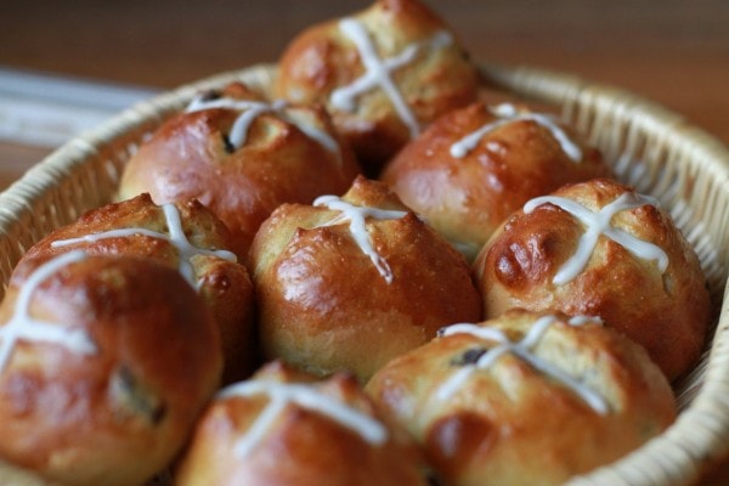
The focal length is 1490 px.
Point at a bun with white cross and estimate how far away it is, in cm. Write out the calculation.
Pixel: (242, 158)
Edges: (125, 165), (351, 153)
Size in pixels = sqrt((351 - 125)^2 + (165 - 153)^2) = 226 px
Actual size: about 7.1 cm
Distance = focal length * actual size / size in pixels = 1490 * 7.1 / 226 = 46.8 cm
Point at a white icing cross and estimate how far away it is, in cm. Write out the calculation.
Pixel: (170, 237)
Edges: (54, 242), (233, 254)
Size in pixels = sqrt((233 - 54)^2 + (254 - 242)^2) = 179 px
Actual size: about 5.0 cm
Distance = focal length * actual size / size in pixels = 1490 * 5.0 / 179 = 41.6 cm
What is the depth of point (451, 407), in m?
0.364
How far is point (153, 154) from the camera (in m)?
0.469
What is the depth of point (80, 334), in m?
0.354
